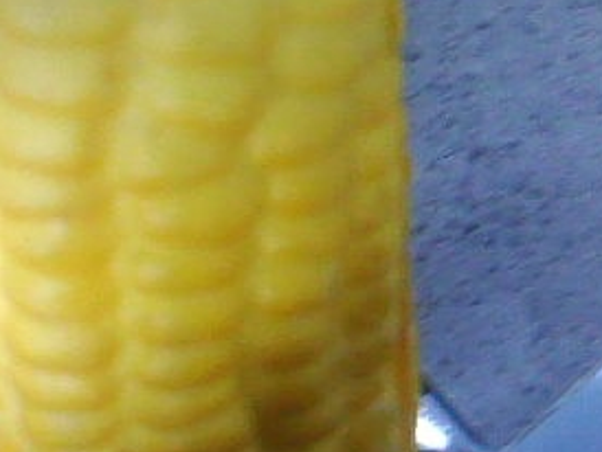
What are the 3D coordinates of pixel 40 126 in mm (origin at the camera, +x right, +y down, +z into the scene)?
(-17, -7, 71)

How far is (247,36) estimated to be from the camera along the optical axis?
7.1cm

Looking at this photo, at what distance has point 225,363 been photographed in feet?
0.26

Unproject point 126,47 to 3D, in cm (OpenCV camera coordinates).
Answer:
(-1.1, -1.2, 7.0)

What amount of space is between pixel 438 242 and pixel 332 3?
19.4 centimetres

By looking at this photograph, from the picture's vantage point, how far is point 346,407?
8.6 cm

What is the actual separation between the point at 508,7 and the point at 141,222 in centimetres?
21.5

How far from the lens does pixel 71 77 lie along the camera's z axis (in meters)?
0.07

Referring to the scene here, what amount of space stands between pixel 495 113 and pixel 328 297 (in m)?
0.20

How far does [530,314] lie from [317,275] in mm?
195

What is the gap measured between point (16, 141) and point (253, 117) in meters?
0.02

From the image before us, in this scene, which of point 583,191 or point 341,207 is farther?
point 583,191

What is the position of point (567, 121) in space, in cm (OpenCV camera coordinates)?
(6.3, -2.5, 27.1)

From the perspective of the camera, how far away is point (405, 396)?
0.302 feet

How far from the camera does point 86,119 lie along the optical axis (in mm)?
71

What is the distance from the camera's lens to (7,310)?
0.251ft

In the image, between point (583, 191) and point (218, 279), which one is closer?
point (218, 279)

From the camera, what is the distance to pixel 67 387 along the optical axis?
0.255 feet

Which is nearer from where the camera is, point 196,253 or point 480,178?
point 196,253

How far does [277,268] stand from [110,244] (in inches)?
0.48

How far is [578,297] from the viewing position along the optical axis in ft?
0.88
